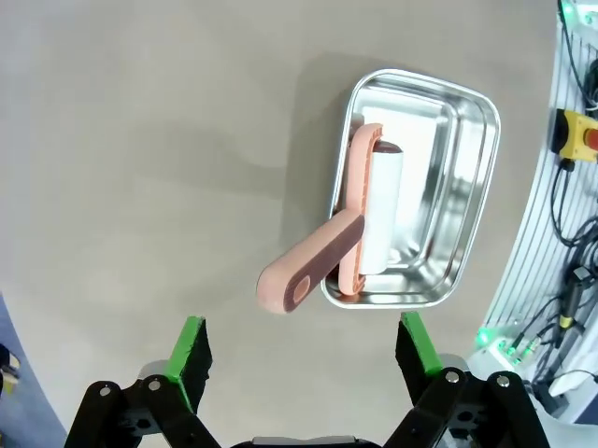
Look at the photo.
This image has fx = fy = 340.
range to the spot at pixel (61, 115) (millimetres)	223
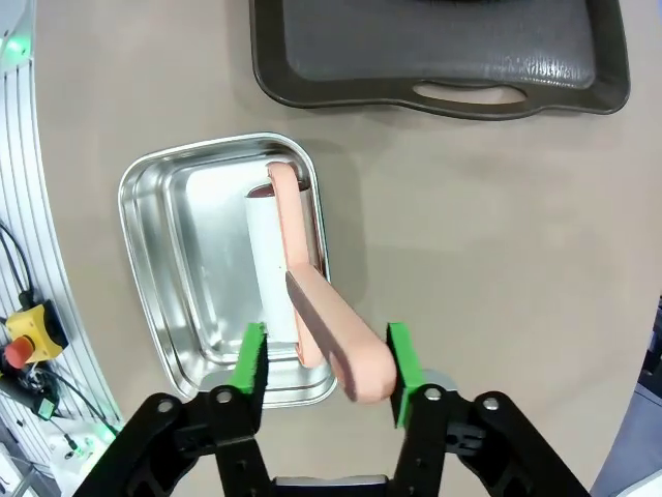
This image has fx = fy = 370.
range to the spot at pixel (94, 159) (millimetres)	255
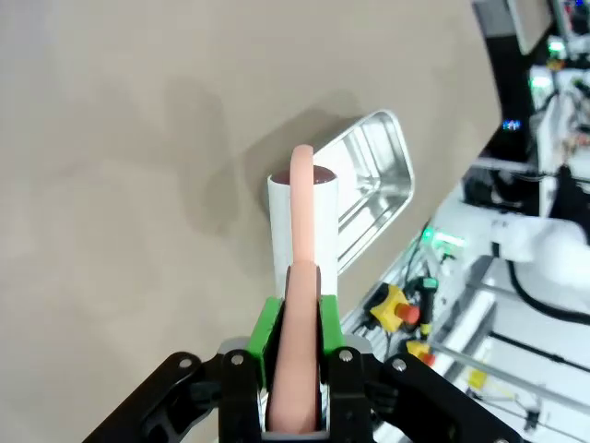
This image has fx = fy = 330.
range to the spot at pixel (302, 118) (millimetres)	352
